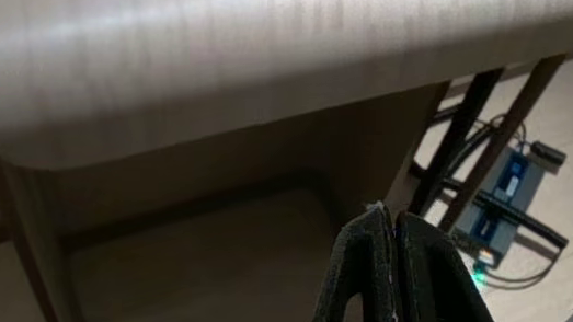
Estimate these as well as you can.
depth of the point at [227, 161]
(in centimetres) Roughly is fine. The camera is separated from the point at [227, 161] by 111 cm.
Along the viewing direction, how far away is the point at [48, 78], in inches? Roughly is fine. Relative to the camera, the point at [48, 78] sits at a depth of 13 in.
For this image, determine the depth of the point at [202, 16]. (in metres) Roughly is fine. The depth of the point at [202, 16] is 0.34 m.
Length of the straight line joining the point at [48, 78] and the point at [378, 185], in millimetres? The 3D distance between the point at [48, 78] and the point at [378, 185] comes to 758 mm.
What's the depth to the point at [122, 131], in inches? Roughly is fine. The camera sees the point at [122, 131] at a depth of 14 in.
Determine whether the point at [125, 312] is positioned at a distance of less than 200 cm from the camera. yes
